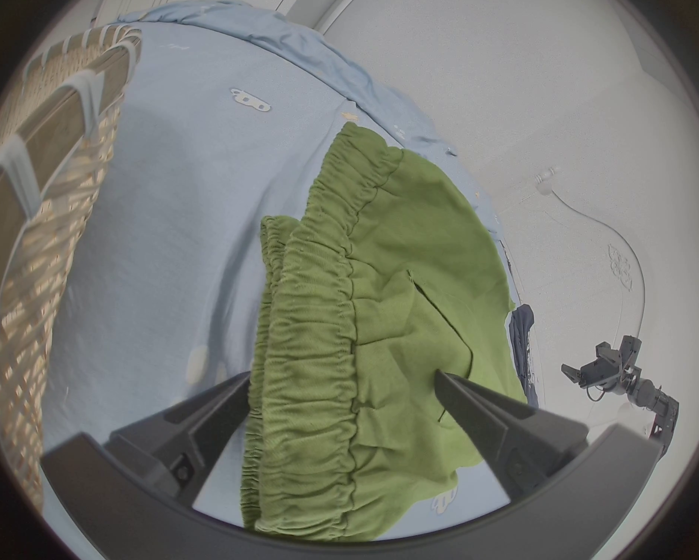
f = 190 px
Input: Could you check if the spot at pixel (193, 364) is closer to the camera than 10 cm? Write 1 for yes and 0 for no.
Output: 1
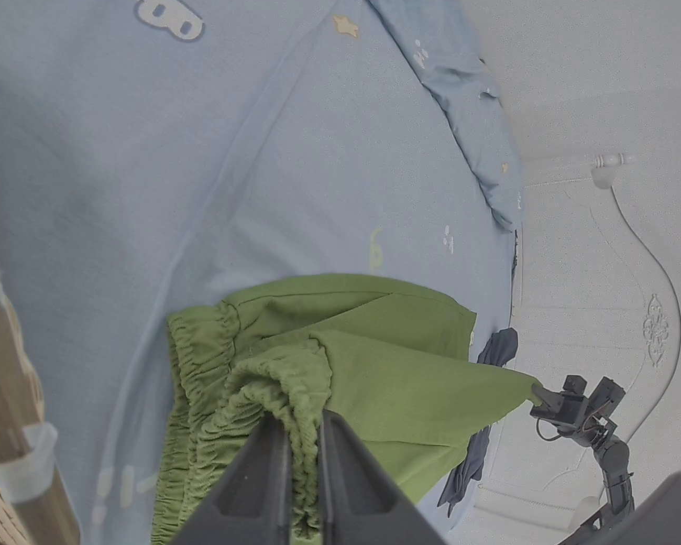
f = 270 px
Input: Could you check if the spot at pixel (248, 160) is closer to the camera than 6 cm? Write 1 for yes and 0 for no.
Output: 0
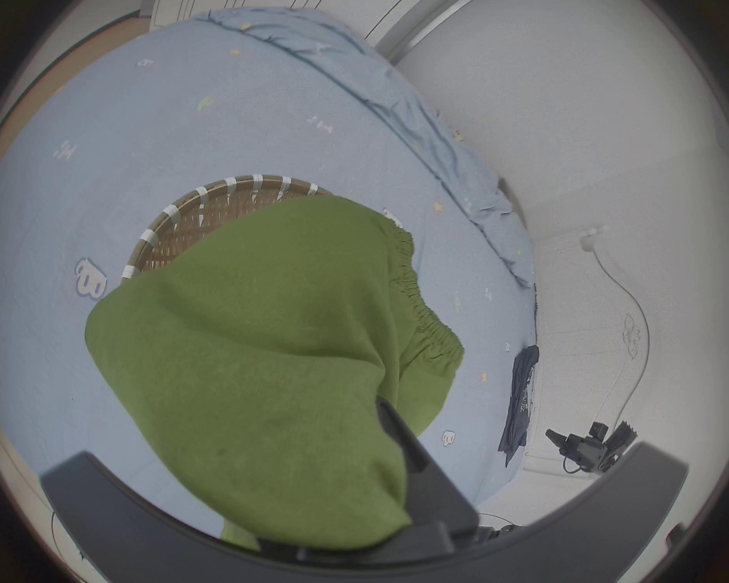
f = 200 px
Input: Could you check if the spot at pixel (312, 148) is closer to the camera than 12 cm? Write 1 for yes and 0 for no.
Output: 0
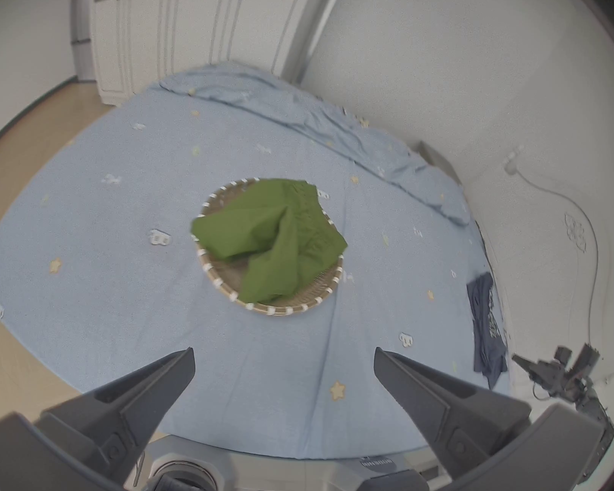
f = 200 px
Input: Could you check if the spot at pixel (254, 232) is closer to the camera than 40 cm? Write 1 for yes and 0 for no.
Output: 1
